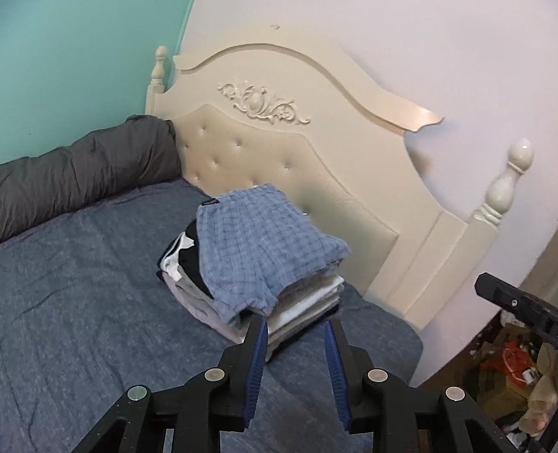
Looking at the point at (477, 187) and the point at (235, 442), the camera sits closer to the point at (235, 442).
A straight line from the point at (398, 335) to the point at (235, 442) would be 0.447 meters long.
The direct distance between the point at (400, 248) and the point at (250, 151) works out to 0.497 meters.
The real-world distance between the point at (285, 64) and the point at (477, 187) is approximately 0.574 meters.
